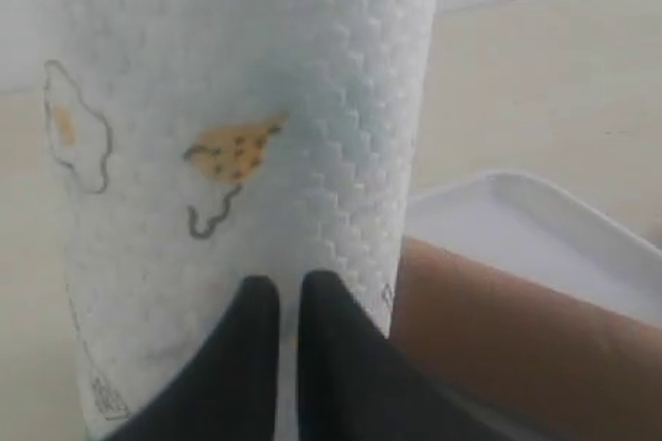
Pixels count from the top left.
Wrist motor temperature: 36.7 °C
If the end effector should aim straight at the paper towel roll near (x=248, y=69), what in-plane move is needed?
left 0.8 cm and up 4.6 cm
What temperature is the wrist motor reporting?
36.7 °C
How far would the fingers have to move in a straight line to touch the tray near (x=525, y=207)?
31.5 cm
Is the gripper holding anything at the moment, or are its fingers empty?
Nothing clearly held; its fingers look nearly closed
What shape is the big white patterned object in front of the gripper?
It looks like an upright cylinder.
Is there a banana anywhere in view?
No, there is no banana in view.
